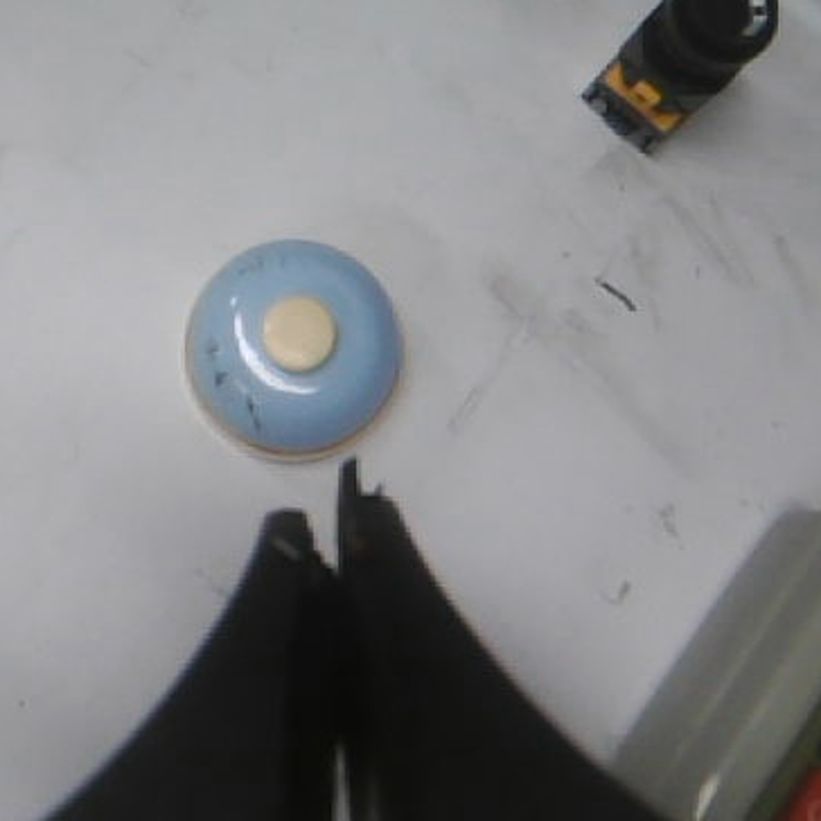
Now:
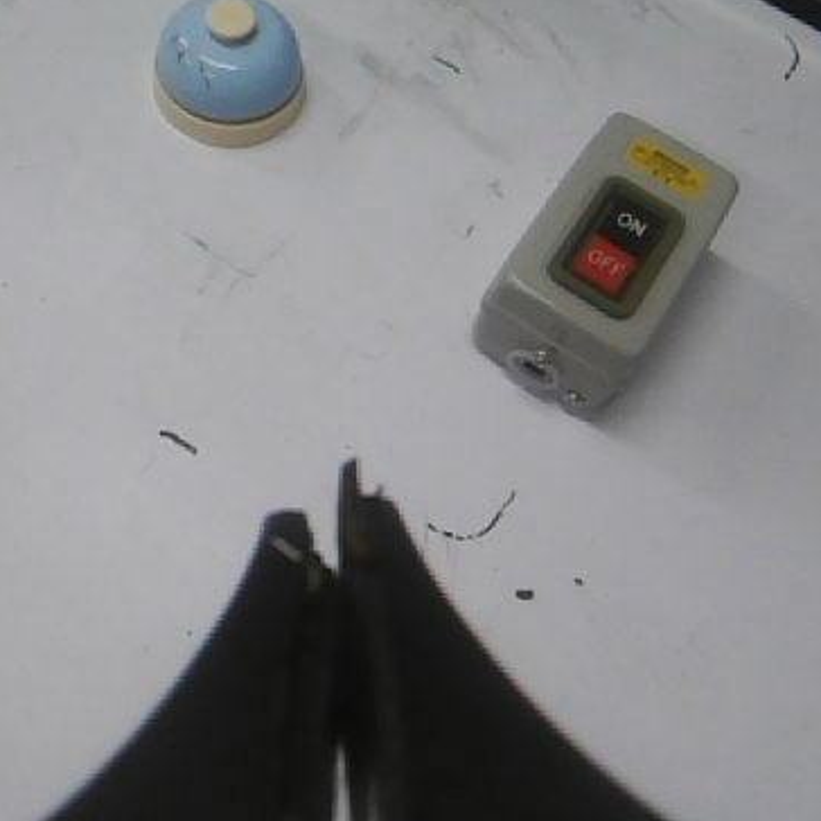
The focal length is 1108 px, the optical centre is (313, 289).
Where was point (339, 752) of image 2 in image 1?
on the gripper
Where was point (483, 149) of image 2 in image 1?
[656, 448]
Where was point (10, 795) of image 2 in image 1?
out of view
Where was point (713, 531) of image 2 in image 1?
out of view
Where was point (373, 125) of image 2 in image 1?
[500, 403]
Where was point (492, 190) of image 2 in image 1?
[662, 520]
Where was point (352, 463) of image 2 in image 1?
out of view
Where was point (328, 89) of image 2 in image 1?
[439, 339]
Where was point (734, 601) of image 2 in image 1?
out of view
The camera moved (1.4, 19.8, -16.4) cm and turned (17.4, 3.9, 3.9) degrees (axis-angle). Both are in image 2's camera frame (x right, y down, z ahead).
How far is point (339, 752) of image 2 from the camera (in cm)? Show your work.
Match in image 1: it moves with the camera, so can't triangulate
Depth ≈ 9.9 cm
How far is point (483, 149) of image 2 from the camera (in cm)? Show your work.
Match in image 1: (656, 448)
Lens distortion: small
Without the rotation = (656, 448) rotated by (-17.4, -3.9, -3.9) degrees = (625, 788)
Disparity in y = 788 - 149 = 639 px
Pixels from centre = 788 - 289 = 499 px
Depth = (focal length × move down - pixels from centre × move ahead) / disparity = (1108 × 19.8 - 499 × (-16.4)) / 639 = (21938.4 - (-8183.6)) / 639 = 30122 / 639 = 47.1 cm
